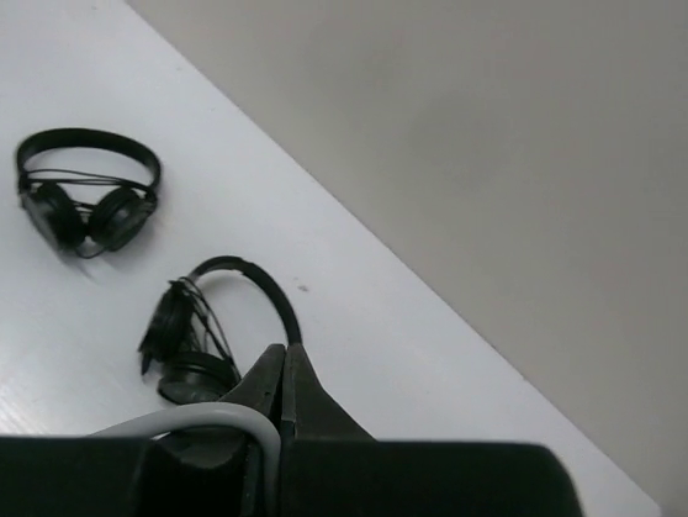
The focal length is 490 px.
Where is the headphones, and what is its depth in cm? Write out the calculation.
Pixel: (64, 221)
Endpoints: (19, 193), (155, 193)
Size in the image = 155 - 19 = 136 px
Actual size ~ 12.9 cm
Distance = focal length * actual size / size in the image = 490 * 12.9 / 136 = 46.5 cm
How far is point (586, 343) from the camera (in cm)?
54.6
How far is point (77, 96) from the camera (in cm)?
59.9
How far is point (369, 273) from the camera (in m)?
0.630
